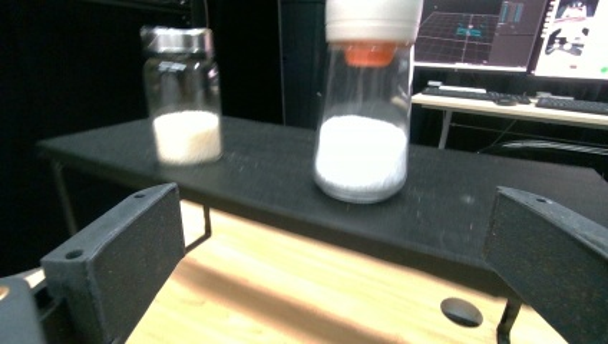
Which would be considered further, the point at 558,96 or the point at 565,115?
the point at 558,96

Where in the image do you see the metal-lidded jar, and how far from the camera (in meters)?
(182, 98), 0.232 meters

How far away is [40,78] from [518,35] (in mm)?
2093

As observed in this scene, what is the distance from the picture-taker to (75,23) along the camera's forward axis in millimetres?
1060

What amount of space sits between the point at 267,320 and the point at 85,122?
1.176 meters

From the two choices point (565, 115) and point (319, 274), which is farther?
point (565, 115)

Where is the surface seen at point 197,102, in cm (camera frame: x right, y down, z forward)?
(-8.1, -5.3, 23.7)

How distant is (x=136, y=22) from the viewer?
1.230 metres

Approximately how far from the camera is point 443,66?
1.795 m

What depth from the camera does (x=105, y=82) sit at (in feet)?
3.843

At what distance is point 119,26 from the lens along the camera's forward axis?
1.181 m

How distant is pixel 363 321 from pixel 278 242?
164 millimetres

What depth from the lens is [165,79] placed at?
0.230m

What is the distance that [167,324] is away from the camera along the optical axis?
0.304 metres

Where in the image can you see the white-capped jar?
(363, 108)

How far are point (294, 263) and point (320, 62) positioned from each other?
152.2 cm

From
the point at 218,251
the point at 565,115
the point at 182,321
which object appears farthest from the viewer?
the point at 565,115

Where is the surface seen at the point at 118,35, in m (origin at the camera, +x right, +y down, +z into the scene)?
(-0.707, -0.522, 1.180)

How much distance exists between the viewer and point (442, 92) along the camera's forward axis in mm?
1704
